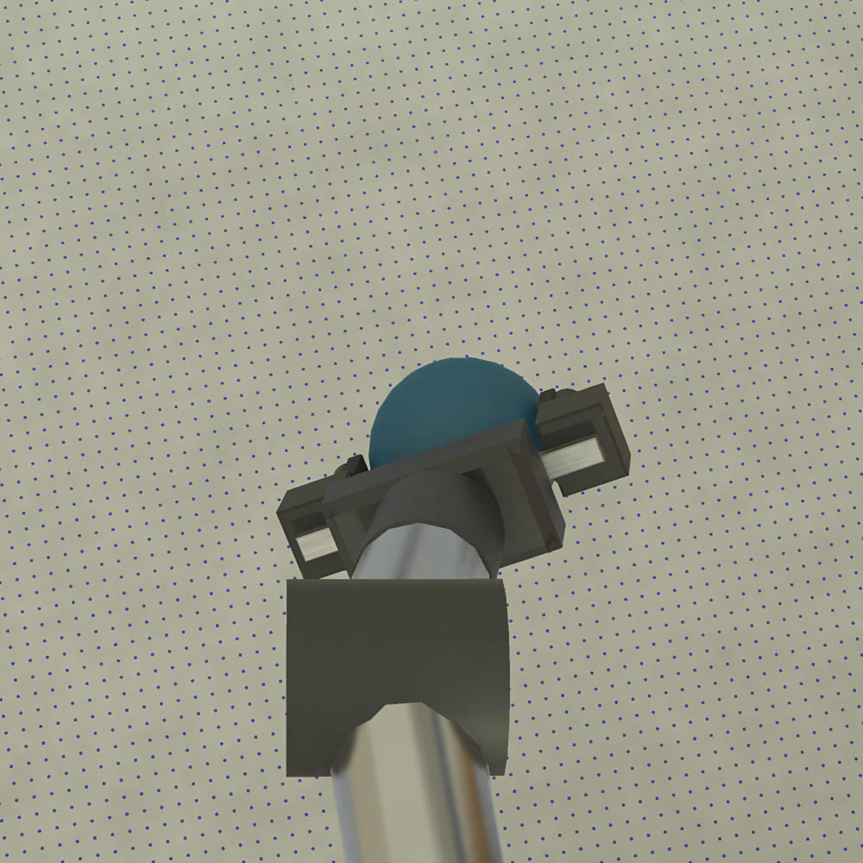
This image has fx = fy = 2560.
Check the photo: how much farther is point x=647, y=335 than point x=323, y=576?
106.3 centimetres

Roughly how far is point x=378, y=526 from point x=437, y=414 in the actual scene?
10.5 centimetres

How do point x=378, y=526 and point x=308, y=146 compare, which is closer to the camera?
point x=378, y=526

